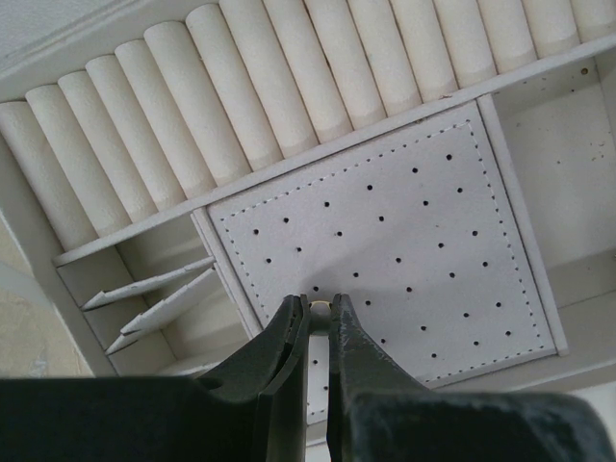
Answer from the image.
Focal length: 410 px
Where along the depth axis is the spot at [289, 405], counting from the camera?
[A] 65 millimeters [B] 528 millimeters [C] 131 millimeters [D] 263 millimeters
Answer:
[A] 65 millimeters
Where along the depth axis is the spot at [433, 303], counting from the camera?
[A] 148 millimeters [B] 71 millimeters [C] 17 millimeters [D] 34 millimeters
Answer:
[A] 148 millimeters
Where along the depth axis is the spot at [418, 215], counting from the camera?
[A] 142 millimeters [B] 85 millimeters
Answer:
[A] 142 millimeters
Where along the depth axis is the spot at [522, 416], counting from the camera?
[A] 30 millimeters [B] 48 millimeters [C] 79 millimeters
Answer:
[A] 30 millimeters
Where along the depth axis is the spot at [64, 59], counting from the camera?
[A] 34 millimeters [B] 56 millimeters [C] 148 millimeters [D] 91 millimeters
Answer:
[C] 148 millimeters
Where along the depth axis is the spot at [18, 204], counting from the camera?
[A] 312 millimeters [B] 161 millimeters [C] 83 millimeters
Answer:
[B] 161 millimeters
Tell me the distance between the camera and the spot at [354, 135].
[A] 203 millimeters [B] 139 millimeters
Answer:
[B] 139 millimeters
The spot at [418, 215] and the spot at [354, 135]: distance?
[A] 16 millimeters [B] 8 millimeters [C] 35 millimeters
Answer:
[C] 35 millimeters
